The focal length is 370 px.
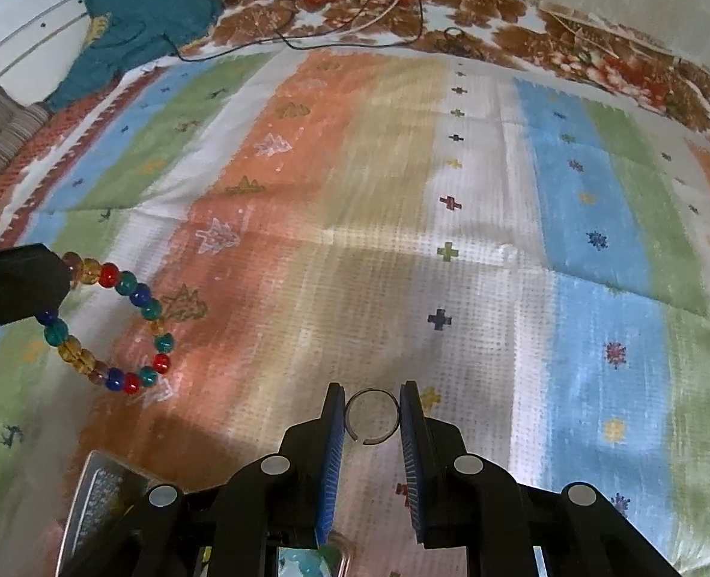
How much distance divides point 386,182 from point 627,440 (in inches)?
11.50

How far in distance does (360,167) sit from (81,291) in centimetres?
29.1

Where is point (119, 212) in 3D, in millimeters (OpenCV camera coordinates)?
(-246, -82, 325)

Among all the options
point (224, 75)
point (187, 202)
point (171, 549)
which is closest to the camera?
point (171, 549)

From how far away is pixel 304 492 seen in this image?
7.1 cm

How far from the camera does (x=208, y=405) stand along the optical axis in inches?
8.79

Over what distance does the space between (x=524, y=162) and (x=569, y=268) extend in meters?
0.140

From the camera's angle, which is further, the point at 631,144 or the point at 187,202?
the point at 631,144

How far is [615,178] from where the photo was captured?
1.109ft

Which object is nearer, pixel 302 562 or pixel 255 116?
pixel 302 562

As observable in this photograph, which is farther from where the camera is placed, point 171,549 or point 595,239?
point 595,239

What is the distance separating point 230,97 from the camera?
1.450 feet

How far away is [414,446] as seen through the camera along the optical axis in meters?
0.088

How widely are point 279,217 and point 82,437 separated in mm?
239

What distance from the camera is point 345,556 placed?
16.7 cm

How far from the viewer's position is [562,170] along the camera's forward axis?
0.340 meters

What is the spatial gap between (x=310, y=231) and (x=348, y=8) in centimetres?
63.5

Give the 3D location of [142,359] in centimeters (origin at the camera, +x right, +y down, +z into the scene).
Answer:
(-15.7, 5.0, 23.6)

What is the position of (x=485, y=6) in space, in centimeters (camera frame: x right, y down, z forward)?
(26.4, -61.1, 58.4)

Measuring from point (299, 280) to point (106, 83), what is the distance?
28.50 inches

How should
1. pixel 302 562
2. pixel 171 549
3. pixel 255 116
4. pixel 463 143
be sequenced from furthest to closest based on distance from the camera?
pixel 255 116 → pixel 463 143 → pixel 302 562 → pixel 171 549

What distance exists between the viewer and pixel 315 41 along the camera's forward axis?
54.2cm

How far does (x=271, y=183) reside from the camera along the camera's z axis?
337 millimetres
